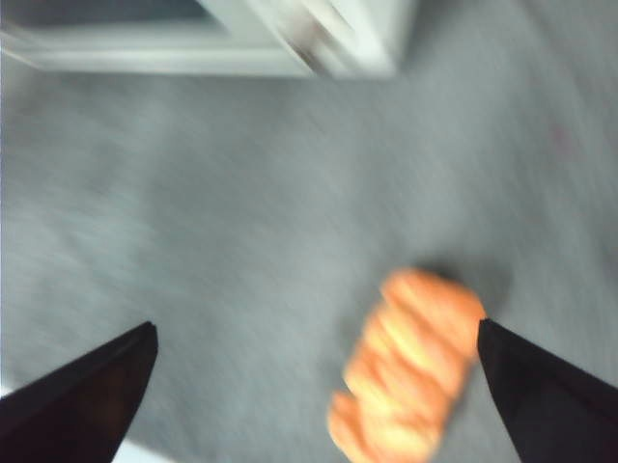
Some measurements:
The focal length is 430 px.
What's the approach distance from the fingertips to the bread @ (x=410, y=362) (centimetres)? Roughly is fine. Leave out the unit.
9
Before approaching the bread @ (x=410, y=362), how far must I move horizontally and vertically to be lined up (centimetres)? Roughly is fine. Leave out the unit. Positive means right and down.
+5, +8
